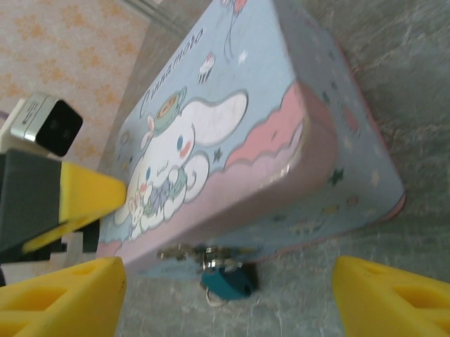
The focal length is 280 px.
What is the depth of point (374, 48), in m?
0.152
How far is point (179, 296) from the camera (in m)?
0.224
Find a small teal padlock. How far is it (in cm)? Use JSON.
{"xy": [226, 281], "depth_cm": 15.4}
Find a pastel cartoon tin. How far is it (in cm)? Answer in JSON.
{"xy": [231, 134], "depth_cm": 9.9}
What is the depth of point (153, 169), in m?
0.149
